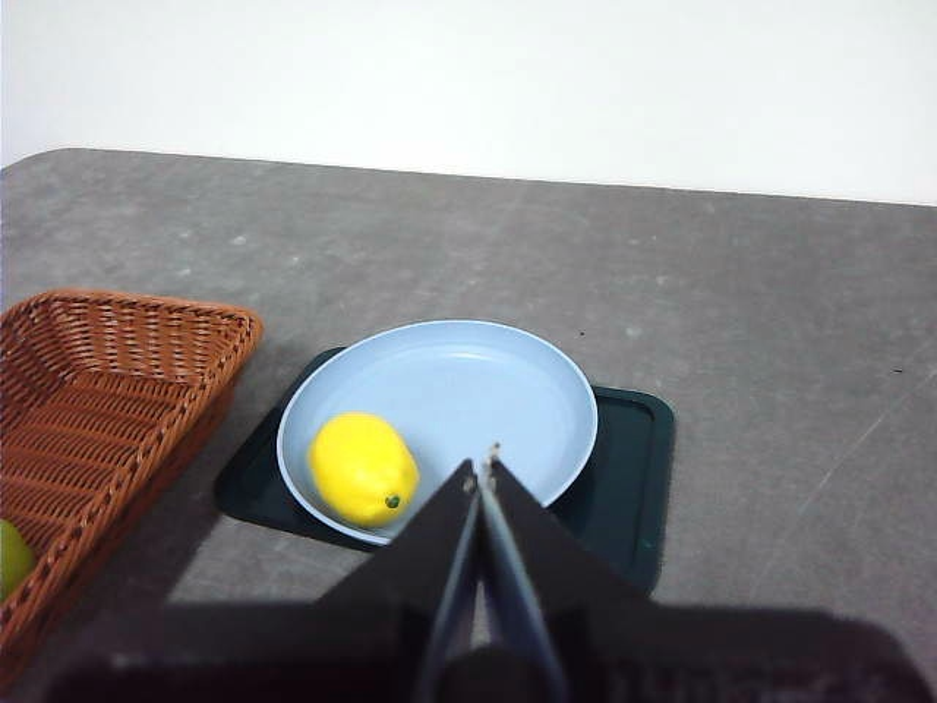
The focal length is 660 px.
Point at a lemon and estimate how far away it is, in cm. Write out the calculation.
Pixel: (366, 475)
Endpoints: (322, 427), (403, 509)
Size in the image = √((403 − 322)² + (509 − 427)²) = 115 px
Physical size ≈ 6.6 cm
Depth = focal length × physical size ÷ size in the image = 660 × 6.6 ÷ 115 = 37.9 cm
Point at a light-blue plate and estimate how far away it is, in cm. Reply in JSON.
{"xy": [463, 387], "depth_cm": 46.0}
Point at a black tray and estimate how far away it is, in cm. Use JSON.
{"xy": [612, 508], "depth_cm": 38.0}
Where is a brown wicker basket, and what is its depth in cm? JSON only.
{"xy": [119, 380], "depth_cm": 48.9}
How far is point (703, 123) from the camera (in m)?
0.67
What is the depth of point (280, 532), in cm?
38.4
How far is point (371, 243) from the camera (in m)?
0.66
